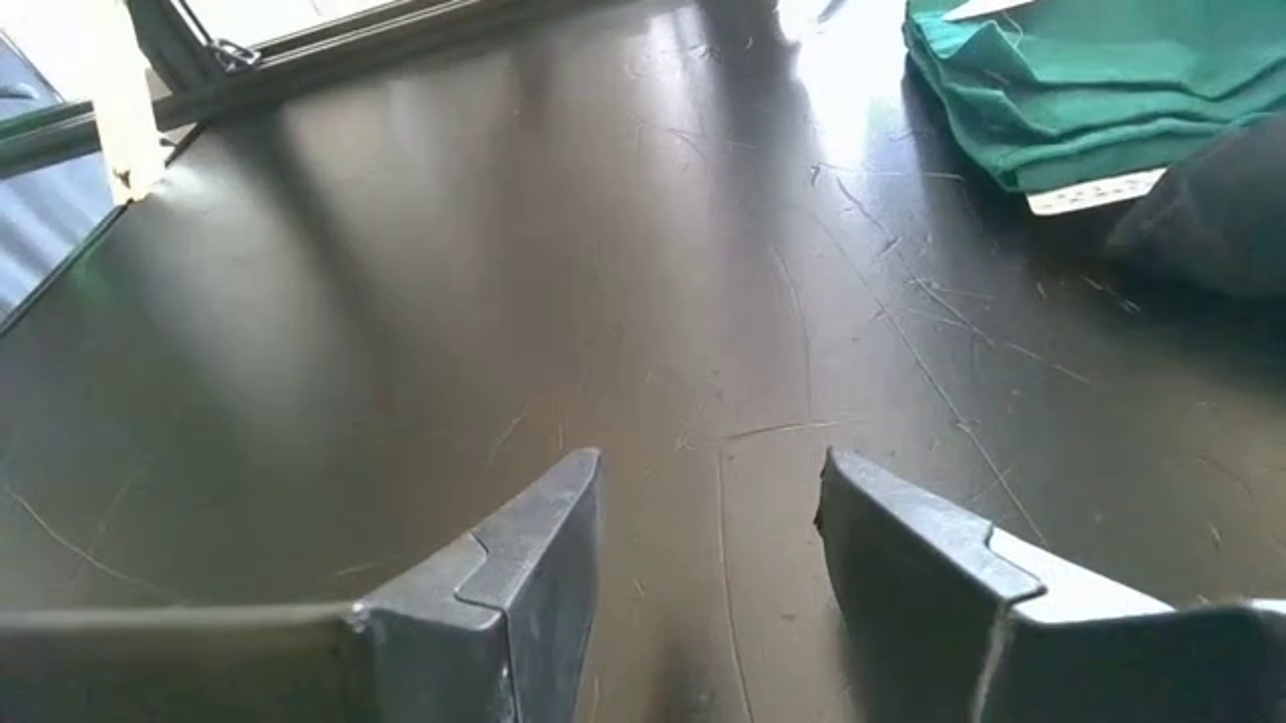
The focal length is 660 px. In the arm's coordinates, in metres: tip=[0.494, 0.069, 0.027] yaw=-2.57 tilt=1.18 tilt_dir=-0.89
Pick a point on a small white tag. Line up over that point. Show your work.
Small white tag: at (1096, 191)
Where the gripper would land: (749, 565)
Offset right in the image ~ 0.098 m
Offset up in the image ~ 0.083 m
Image right, in the arm's axes = (cos(yaw), sin(yaw)) = (cos(-2.57), sin(-2.57)) = (-0.841, -0.541)
Image up, in the arm's axes = (-sin(yaw), cos(yaw)) = (0.541, -0.841)
Move = offset right * image right + offset up * image up = 0.098 * (-0.841, -0.541) + 0.083 * (0.541, -0.841) = (-0.038, -0.123) m
Target = tip + move = (0.494, 0.069) + (-0.038, -0.123) = (0.456, -0.054) m
Distance to move = sqrt((-0.038)**2 + (-0.123)**2) = 0.129 m
Lined up to begin with (within 0.02 m)? 0.129 >= 0.02, so no
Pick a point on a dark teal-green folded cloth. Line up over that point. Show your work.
Dark teal-green folded cloth: at (1063, 91)
Where the gripper would land: (749, 565)
Offset right in the image ~ 0.103 m
Offset up in the image ~ 0.118 m
Image right, in the arm's axes = (cos(yaw), sin(yaw)) = (cos(-2.57), sin(-2.57)) = (-0.841, -0.541)
Image up, in the arm's axes = (-sin(yaw), cos(yaw)) = (0.541, -0.841)
Move = offset right * image right + offset up * image up = 0.103 * (-0.841, -0.541) + 0.118 * (0.541, -0.841) = (-0.023, -0.155) m
Target = tip + move = (0.494, 0.069) + (-0.023, -0.155) = (0.471, -0.086) m
Distance to move = sqrt((-0.023)**2 + (-0.155)**2) = 0.157 m
Lined up to begin with (within 0.02 m)? 0.157 >= 0.02, so no
